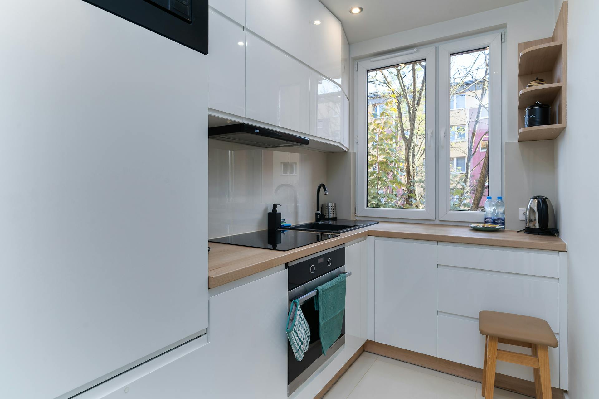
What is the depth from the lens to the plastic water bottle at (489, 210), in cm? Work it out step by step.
Edge pixels: (489, 195), (489, 224)
Physical span across the line of sight ≈ 21.4 cm
Span in the image = 224 - 195 = 29 px
Focal length ≈ 320 px
Depth = focal length × physical span / span in the image = 320 × 21.4 / 29 = 236.1 cm
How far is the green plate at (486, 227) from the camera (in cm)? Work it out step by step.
Edge pixels: (469, 226), (503, 228)
Physical span across the line of sight ≈ 23.7 cm
Span in the image = √((503 - 469)² + (228 - 226)²) = 34 px
Depth = focal length × physical span / span in the image = 320 × 23.7 / 34 = 223.1 cm
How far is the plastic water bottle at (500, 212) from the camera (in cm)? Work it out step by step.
Edge pixels: (500, 196), (499, 225)
Physical span across the line of sight ≈ 22.1 cm
Span in the image = √((500 - 499)² + (225 - 196)²) = 29 px
Depth = focal length × physical span / span in the image = 320 × 22.1 / 29 = 243.9 cm
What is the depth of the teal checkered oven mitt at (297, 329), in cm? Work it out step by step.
Edge pixels: (291, 303), (304, 354)
Physical span across the line of sight ≈ 23.0 cm
Span in the image = √((304 - 291)² + (354 - 303)²) = 53 px
Depth = focal length × physical span / span in the image = 320 × 23.0 / 53 = 138.9 cm
